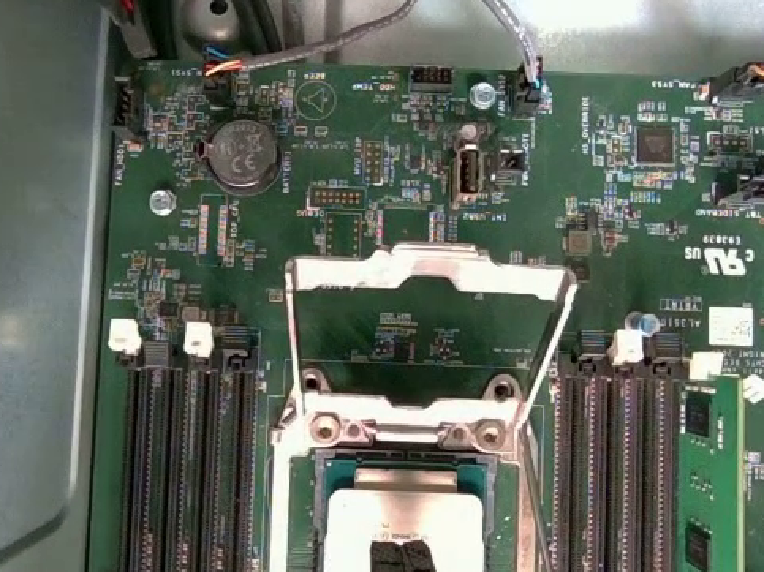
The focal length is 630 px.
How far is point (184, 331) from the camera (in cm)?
18.2
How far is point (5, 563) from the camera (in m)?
0.144
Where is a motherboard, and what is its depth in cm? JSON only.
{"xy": [603, 229], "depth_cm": 18.5}
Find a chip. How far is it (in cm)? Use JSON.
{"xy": [698, 539], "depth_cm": 16.2}
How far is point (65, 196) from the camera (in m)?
0.168
